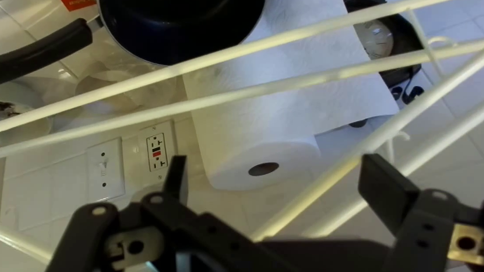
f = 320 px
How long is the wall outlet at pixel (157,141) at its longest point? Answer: about 11.0 cm
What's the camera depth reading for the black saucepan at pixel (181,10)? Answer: about 47.0 cm
